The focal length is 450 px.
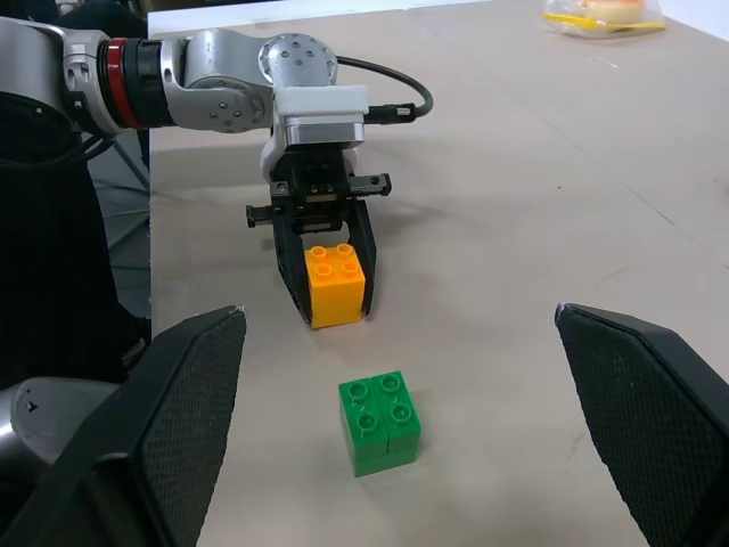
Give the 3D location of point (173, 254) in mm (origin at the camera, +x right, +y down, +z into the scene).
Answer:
(-133, -14, 323)

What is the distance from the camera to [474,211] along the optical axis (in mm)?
350

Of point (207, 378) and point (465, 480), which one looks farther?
point (465, 480)

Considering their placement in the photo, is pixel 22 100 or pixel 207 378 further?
pixel 22 100

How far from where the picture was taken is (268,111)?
30.7cm

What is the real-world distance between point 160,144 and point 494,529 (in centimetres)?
41.8

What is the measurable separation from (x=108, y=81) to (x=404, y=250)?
224 millimetres

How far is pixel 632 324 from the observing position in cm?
8.0

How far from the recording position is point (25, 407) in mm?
318

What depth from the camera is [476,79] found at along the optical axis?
531 mm

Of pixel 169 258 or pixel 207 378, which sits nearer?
pixel 207 378

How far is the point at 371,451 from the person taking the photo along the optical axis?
0.194m

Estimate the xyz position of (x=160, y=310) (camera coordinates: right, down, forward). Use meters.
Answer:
(-0.127, 0.024, 0.286)

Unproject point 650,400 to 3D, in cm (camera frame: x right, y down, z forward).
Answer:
(4.6, 2.0, 7.0)

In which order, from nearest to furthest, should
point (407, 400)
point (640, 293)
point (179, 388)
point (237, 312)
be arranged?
point (179, 388)
point (237, 312)
point (407, 400)
point (640, 293)

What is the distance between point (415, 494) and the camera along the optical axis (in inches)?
8.10

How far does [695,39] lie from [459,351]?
2.200 feet

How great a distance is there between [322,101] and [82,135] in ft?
0.613

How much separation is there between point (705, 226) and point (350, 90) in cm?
29.3

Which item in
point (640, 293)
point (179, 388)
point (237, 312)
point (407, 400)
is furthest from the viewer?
point (640, 293)

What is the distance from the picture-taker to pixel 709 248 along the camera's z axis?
0.322 metres

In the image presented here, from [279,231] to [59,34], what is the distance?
192 mm

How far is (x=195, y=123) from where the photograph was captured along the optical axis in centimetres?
30.9
